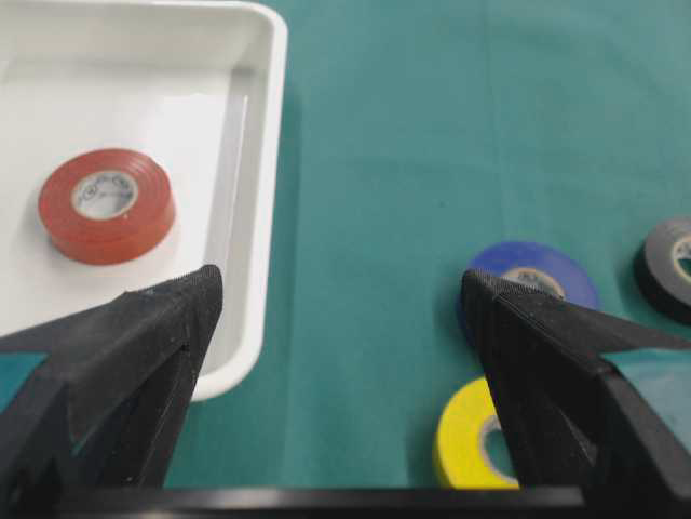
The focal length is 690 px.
Looking at the orange tape roll at (106, 208), how wide is it? A rough figure will do. Don't use digits.
seven centimetres
Report the depth value at the green cloth at (455, 127). A rough figure will do. Don't use digits.
forty-seven centimetres
Which one is deeper in the image, the yellow tape at (461, 460) or the orange tape roll at (106, 208)?
the orange tape roll
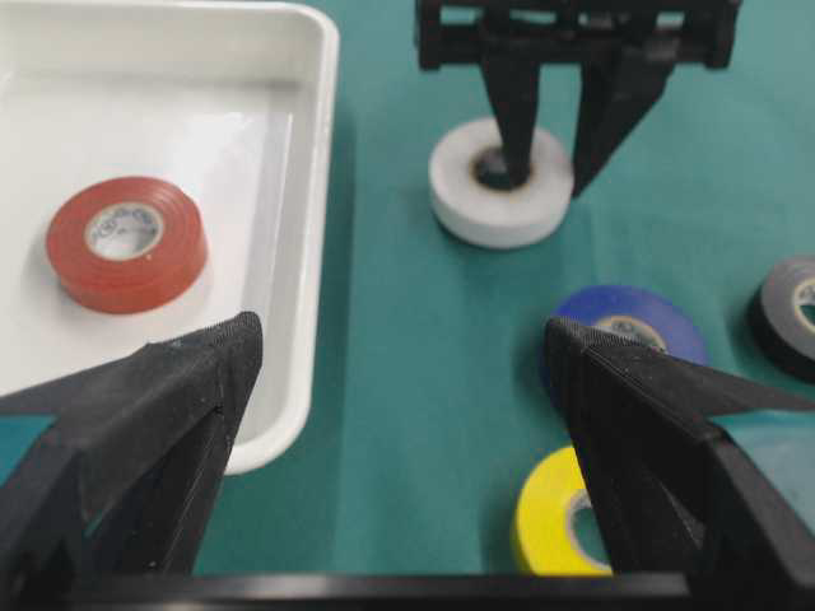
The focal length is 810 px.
Report the depth value at the yellow tape at (553, 495). A rough figure will do. Don't use digits.
thirty-three centimetres
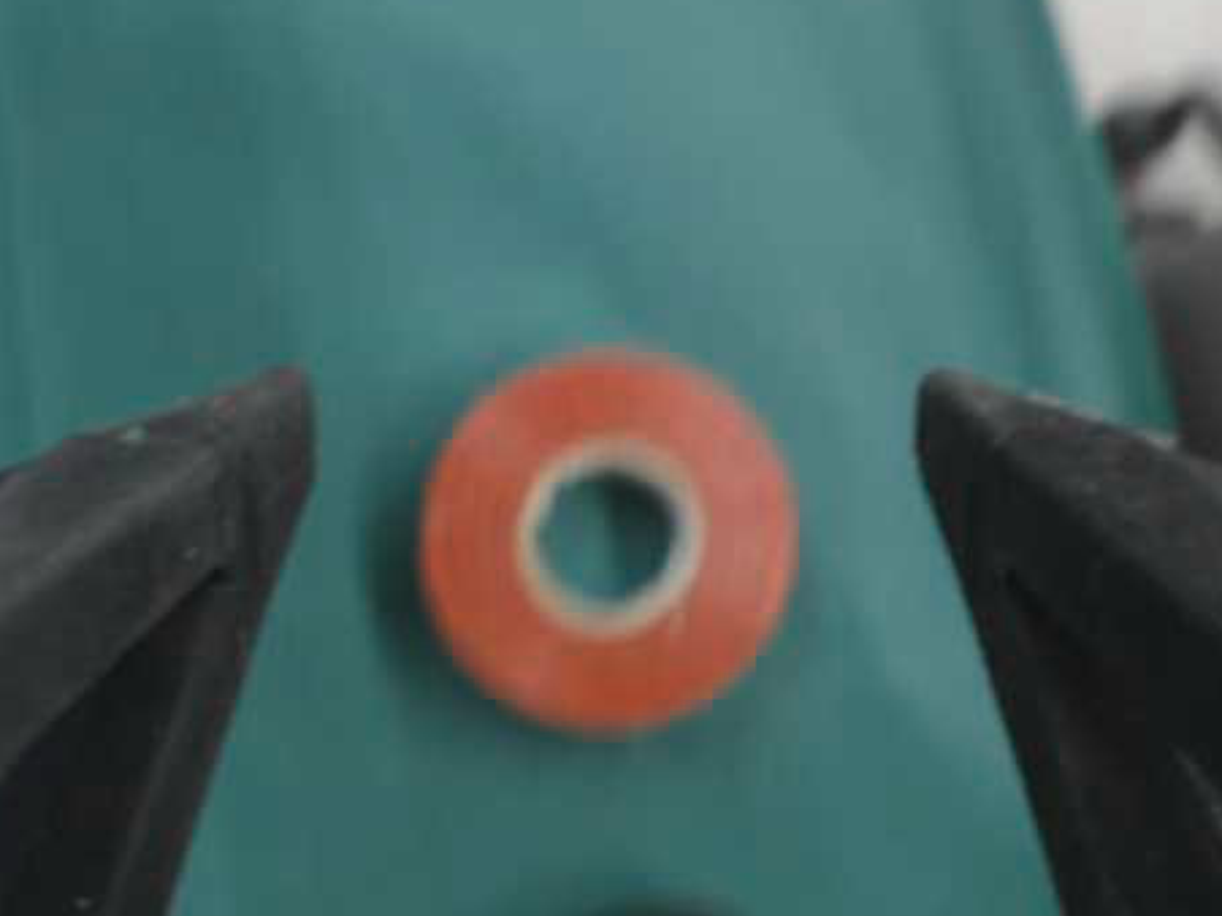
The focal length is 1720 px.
Report the depth value at the orange tape roll at (600, 670). A rough figure will do. Don't use digits.
thirty-four centimetres
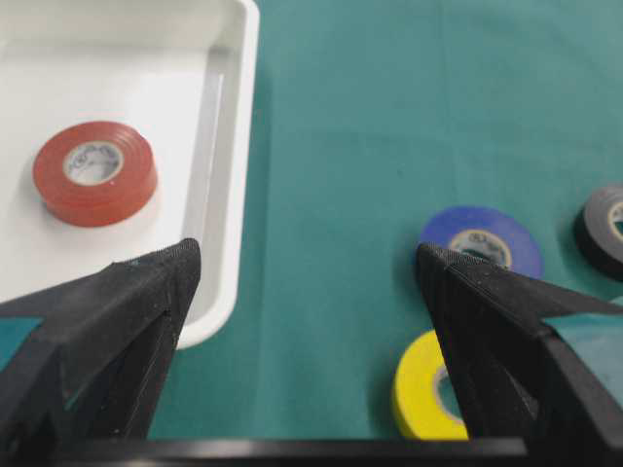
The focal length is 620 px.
Report the depth value at the yellow tape at (421, 415). A rough figure will do. Don't use digits.
thirty-one centimetres
